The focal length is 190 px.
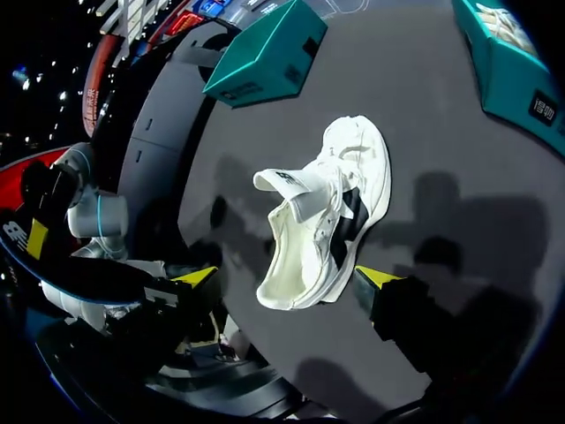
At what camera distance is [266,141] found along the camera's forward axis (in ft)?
1.48

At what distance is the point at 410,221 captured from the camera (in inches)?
8.24

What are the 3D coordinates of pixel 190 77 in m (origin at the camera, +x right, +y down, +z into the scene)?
(-1.258, -1.690, 1.841)

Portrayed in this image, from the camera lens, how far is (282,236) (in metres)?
0.23

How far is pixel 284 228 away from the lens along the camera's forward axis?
0.23m

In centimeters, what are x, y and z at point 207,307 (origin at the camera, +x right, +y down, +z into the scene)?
(-4.3, 5.9, 8.8)

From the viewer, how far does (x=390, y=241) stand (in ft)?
0.73

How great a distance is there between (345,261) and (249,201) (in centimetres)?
28.9

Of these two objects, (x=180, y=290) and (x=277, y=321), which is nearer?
(x=180, y=290)

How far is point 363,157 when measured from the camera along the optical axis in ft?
0.70

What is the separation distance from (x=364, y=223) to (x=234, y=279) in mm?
373

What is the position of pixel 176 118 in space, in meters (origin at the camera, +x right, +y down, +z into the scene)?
(-1.412, -1.109, 1.960)

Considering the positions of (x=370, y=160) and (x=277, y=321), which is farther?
(x=277, y=321)

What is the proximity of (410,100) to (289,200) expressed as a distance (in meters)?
0.27

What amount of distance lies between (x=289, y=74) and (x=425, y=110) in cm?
30.3

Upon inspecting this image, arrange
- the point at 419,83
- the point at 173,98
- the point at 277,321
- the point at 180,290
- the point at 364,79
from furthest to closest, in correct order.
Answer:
the point at 173,98 > the point at 277,321 > the point at 364,79 > the point at 419,83 > the point at 180,290

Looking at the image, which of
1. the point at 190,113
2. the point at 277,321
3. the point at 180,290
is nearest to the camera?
the point at 180,290

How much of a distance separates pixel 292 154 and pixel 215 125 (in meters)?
0.54

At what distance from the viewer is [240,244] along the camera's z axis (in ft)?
1.50

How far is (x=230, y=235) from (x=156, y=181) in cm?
223.2

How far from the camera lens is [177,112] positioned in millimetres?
1933

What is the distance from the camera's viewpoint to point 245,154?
1.668ft

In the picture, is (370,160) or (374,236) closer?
(370,160)
